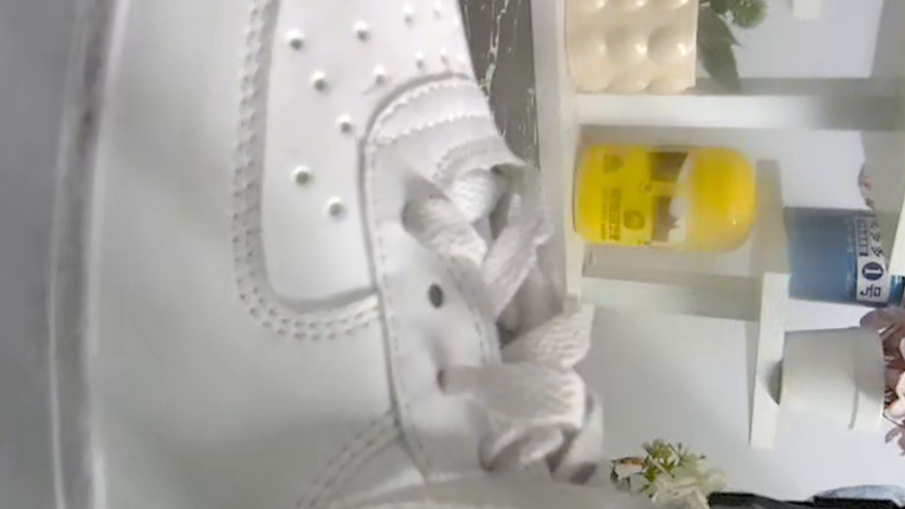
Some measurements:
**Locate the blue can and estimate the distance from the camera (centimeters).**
[841, 258], 54.3 cm

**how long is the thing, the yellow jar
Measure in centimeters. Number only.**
12.4

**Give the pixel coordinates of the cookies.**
can't see any cookies

